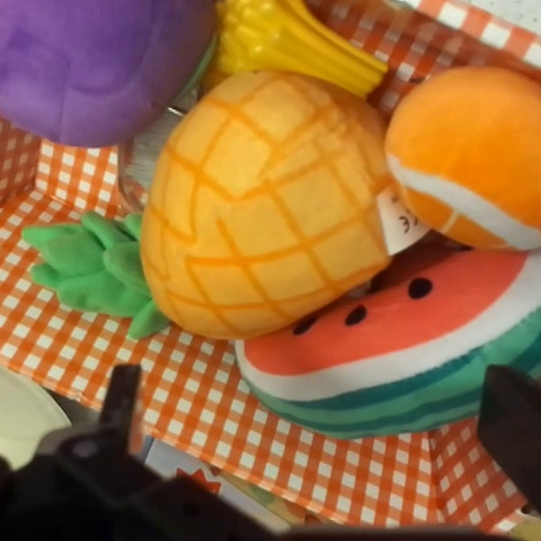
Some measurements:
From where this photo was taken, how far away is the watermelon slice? 194 mm.
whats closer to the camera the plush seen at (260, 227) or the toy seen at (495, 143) The toy.
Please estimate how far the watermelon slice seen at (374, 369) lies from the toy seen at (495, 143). 76 mm.
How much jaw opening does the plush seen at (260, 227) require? 69 mm.
